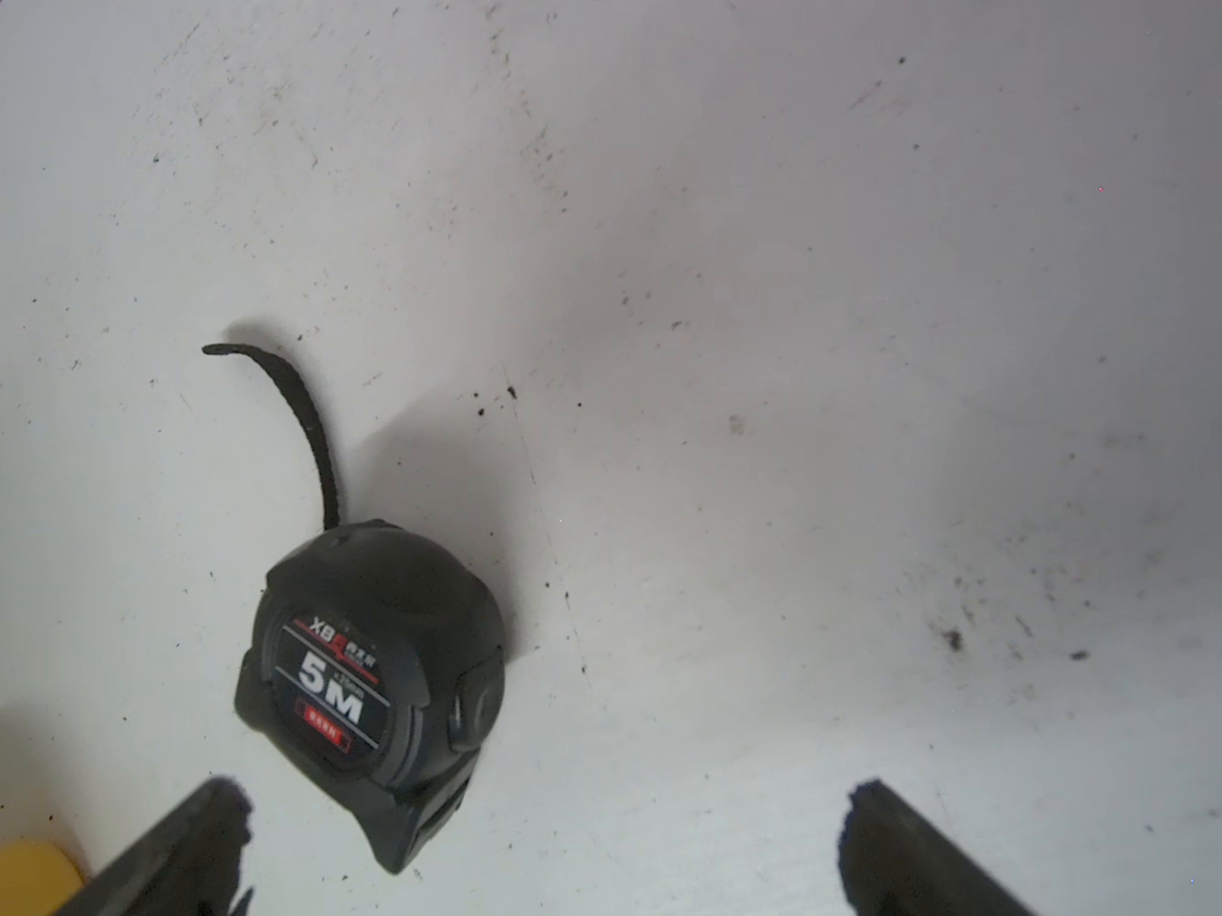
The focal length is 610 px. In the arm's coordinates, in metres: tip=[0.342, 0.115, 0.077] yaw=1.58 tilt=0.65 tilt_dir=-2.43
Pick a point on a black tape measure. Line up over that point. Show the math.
Black tape measure: pixel (370, 671)
Going straight down, the gripper lands at: (654, 678)
Error right in the image ≈ -0.060 m
Error up in the image ≈ 0.005 m
Image right, in the arm's axes = (cos(yaw), sin(yaw)) = (cos(1.58), sin(1.58)) = (-0.009, 1.000)
Image up, in the arm's axes = (-sin(yaw), cos(yaw)) = (-1.000, -0.009)
Move = error right · image right + error up · image up = -0.060 · (-0.009, 1.000) + 0.005 · (-1.000, -0.009) = (-0.004, -0.060) m
Target = tip + move = (0.342, 0.115) + (-0.004, -0.060) = (0.338, 0.055) m
Length of the move = √((-0.004)² + (-0.060)²) = 0.060 m
Already lined up (within 0.02 m)? 0.060 ≥ 0.02, so no
